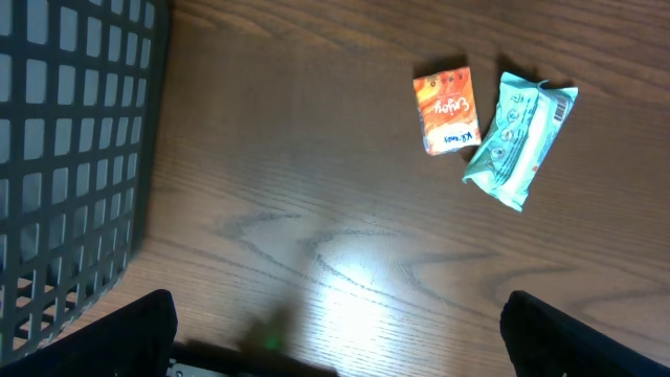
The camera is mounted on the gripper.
the package at column 534, row 109 lateral side = right
